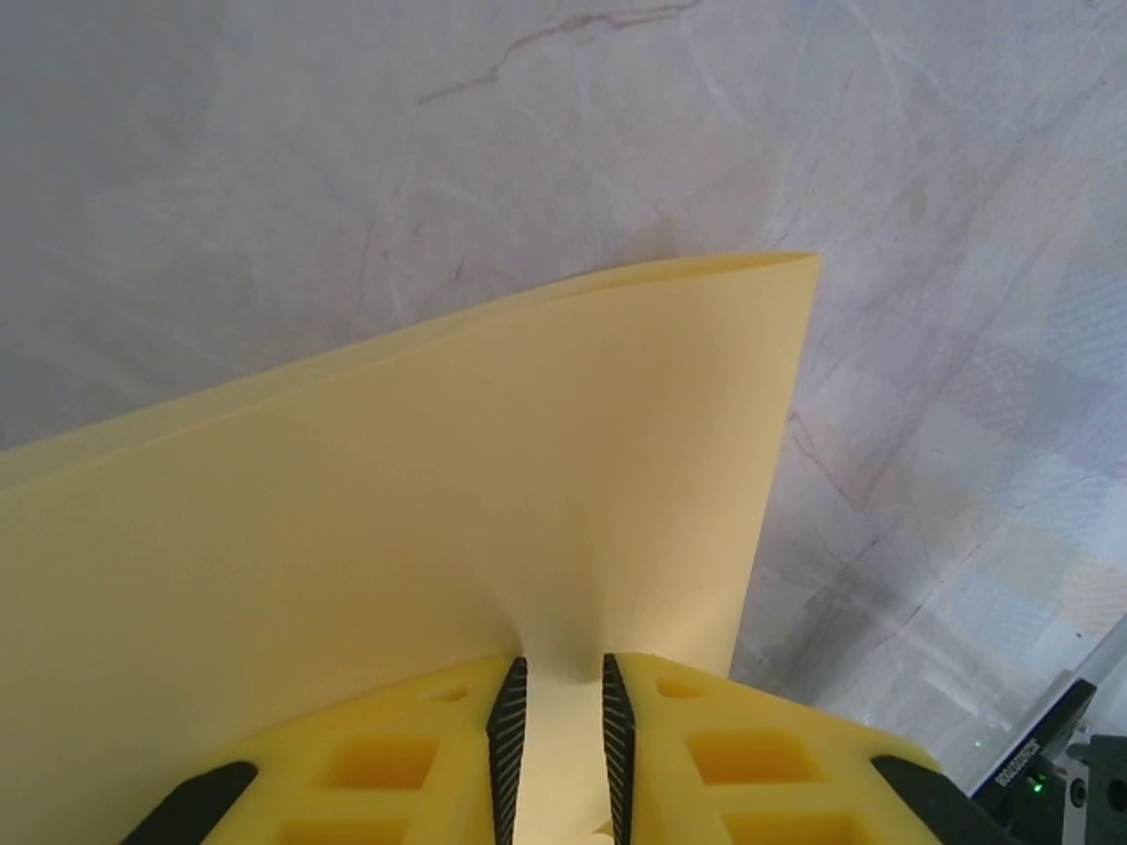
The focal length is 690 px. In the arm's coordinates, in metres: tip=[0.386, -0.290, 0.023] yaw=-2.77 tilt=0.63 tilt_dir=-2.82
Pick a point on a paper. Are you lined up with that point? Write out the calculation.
Paper: at (530, 474)
Where the gripper would land if lowered straight down: (546, 672)
Error right in the picture ≈ -0.002 m
Error up in the picture ≈ 0.034 m
Picture right, in the arm's axes = (cos(yaw), sin(yaw)) = (cos(-2.77), sin(-2.77)) = (-0.932, -0.363)
Picture up, in the arm's axes = (-sin(yaw), cos(yaw)) = (0.363, -0.932)
Move = error right · picture right + error up · picture up = -0.002 · (-0.932, -0.363) + 0.034 · (0.363, -0.932) = (0.014, -0.031) m
Goal = tip + move = (0.386, -0.290) + (0.014, -0.031) = (0.400, -0.321) m
Distance to move = √(0.014² + (-0.031)²) = 0.034 m
Lined up (within 0.02 m)? 0.034 ≥ 0.02, so no
